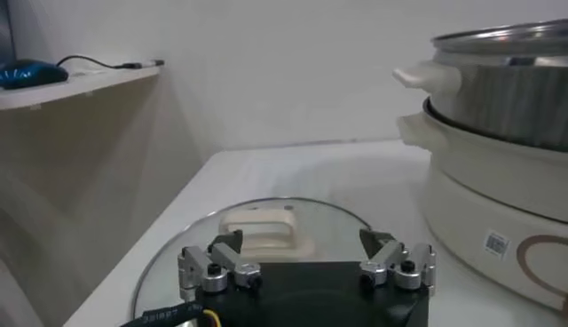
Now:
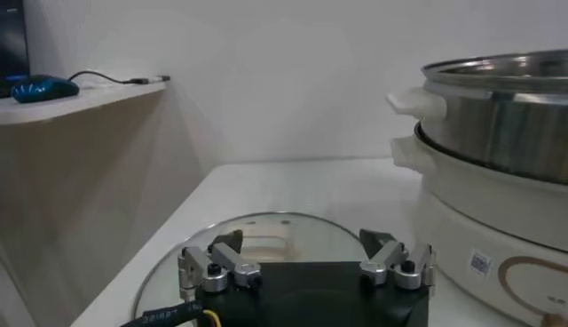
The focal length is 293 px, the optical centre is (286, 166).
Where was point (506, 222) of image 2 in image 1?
[526, 200]
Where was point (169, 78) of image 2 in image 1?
[162, 63]
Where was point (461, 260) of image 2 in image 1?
[477, 241]
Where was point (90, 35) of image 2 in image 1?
[78, 19]
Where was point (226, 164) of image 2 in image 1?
[226, 151]
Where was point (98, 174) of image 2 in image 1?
[95, 164]
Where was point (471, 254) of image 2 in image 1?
[487, 234]
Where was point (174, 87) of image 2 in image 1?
[169, 72]
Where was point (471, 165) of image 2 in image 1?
[488, 140]
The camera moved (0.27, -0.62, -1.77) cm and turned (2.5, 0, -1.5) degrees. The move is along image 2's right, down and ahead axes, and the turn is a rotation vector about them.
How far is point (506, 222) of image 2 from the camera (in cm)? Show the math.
Same point in image 1: (526, 200)
Lens distortion: small
With the camera's turn undone = (526, 200) rotated by (-2.5, 0, 1.5) degrees = (526, 219)
Disparity in x = 526 - 506 = 20 px
Pixels from centre = 526 - 286 = 240 px
Depth = (focal length · move right - pixels from centre · move ahead) / disparity = (293 · 0.27 - 240 · (-1.77)) / 20 = (79.11 - (-424.8)) / 20 = 503.91 / 20 = 25.2 cm
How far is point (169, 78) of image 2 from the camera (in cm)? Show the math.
Same point in image 1: (162, 63)
Lens distortion: small
With the camera's turn undone = (162, 63) rotated by (-2.5, 0, 1.5) degrees = (166, 74)
Disparity in y = 74 - 78 = -4 px, too small to triangulate
Depth ≈ 67.0 cm
